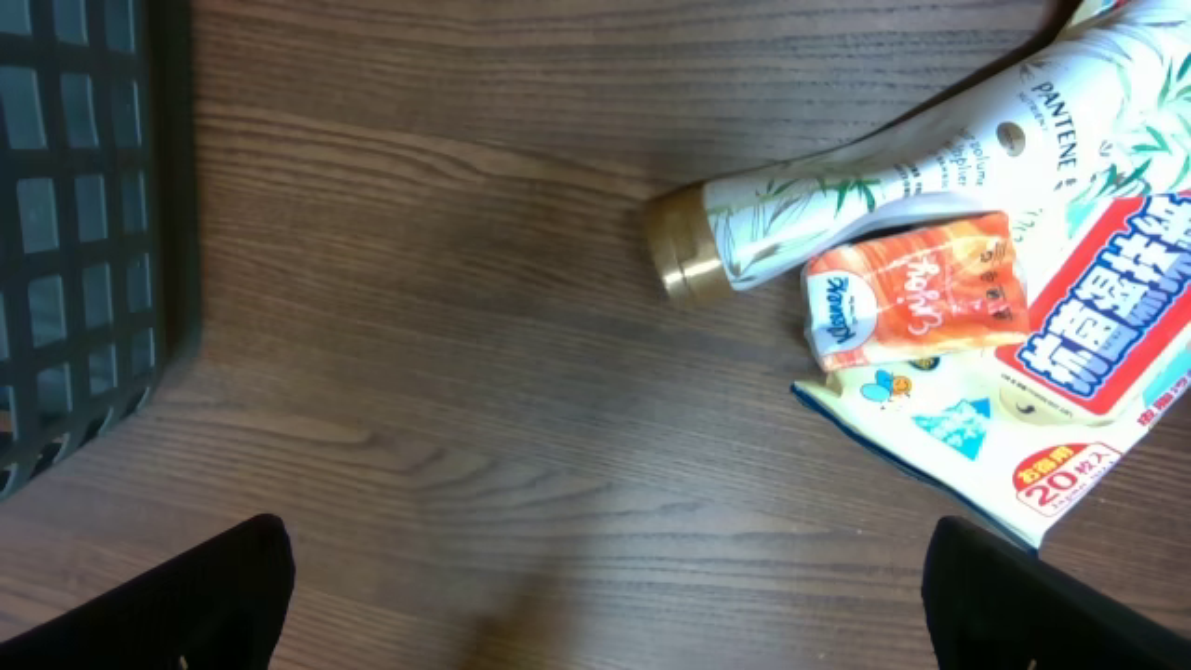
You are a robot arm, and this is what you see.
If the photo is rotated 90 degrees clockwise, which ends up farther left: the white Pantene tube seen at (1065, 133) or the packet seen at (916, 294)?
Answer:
the packet
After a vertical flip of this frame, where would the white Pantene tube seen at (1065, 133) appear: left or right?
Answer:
right
